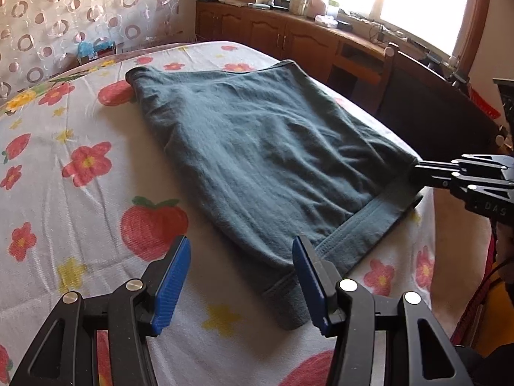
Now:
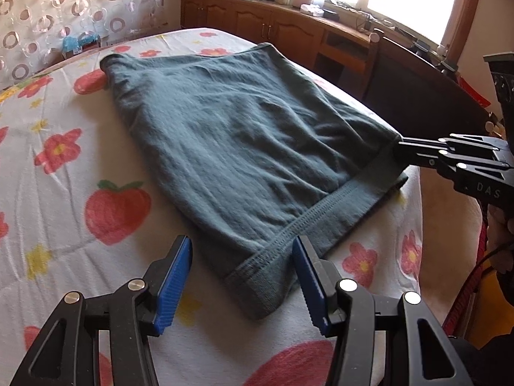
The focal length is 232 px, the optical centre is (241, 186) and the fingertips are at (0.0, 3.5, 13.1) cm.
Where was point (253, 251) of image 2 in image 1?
[290, 269]
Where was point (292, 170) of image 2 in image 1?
[321, 192]
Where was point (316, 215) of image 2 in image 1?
[343, 234]
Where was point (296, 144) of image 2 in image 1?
[323, 166]
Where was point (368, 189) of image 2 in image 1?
[388, 209]
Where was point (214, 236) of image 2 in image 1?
[255, 256]
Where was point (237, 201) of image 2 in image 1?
[274, 223]
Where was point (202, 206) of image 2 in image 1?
[243, 227]
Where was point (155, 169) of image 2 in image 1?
[194, 190]
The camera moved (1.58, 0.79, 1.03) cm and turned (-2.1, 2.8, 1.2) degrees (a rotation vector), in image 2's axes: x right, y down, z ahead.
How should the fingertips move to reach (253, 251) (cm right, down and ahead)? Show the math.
In image 1: (290, 269)
Lens distortion: too large to triangulate
Estimated depth ≈ 11.4 cm
Right of the camera = (x - centre x) · depth / focal length = (253 - 241) · 11.4 / 232 = 0.6 cm
Down from the camera = (y - centre y) · depth / focal length = (251 - 186) · 11.4 / 232 = 3.2 cm
Offset = (right, down, depth) - fingertips = (0.6, 3.2, 11.4) - (0.0, 3.5, 13.1) = (0.6, -0.3, -1.7) cm
Between the fingers? yes
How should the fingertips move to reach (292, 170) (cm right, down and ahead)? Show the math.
In image 1: (321, 192)
Lens distortion: too large to triangulate
Estimated depth ≈ 16.0 cm
Right of the camera = (x - centre x) · depth / focal length = (292 - 241) · 16.0 / 232 = 3.5 cm
Down from the camera = (y - centre y) · depth / focal length = (170 - 186) · 16.0 / 232 = -1.1 cm
Offset = (right, down, depth) - fingertips = (3.5, -1.1, 16.0) - (0.0, 3.5, 13.1) = (3.5, -4.6, 2.9) cm
Between the fingers? no
